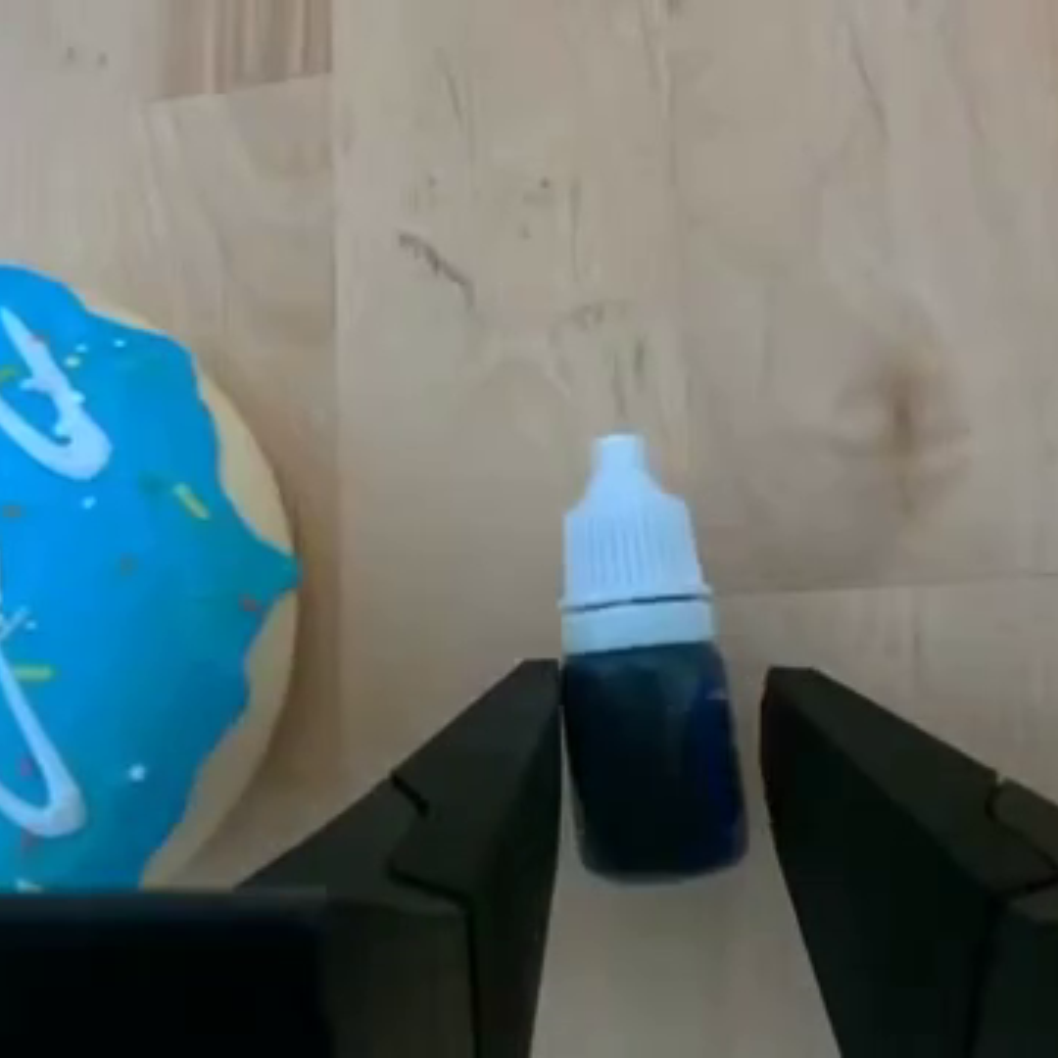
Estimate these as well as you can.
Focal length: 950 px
<question>What's the minimum gripper opening that fits around the small dark-blue dropper bottle in centimetres? Tell me briefly.</question>
<answer>Approximately 1.5 cm.</answer>
<question>length the small dark-blue dropper bottle please
Report lengths in centimetres. Answer in a sentence.</question>
<answer>It's about 4.8 cm long.</answer>
